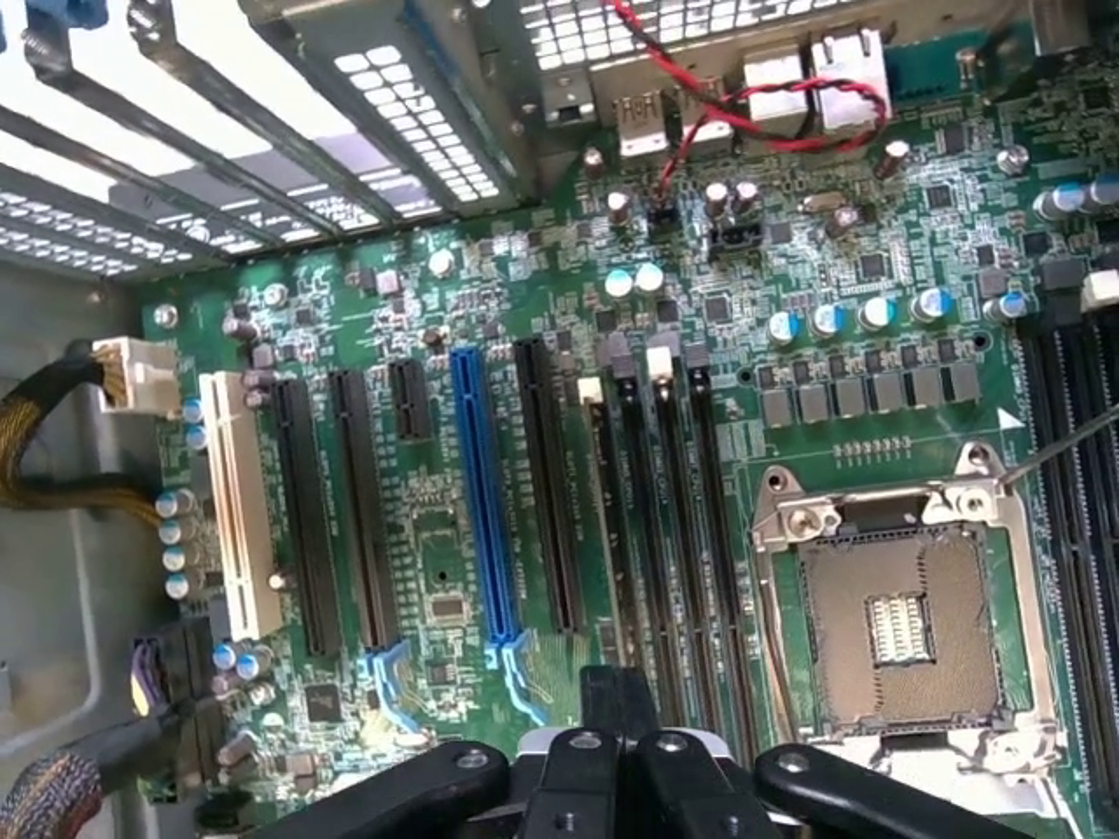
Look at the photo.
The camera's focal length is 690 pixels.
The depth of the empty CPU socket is 20 centimeters.
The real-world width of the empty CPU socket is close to 5 centimeters.
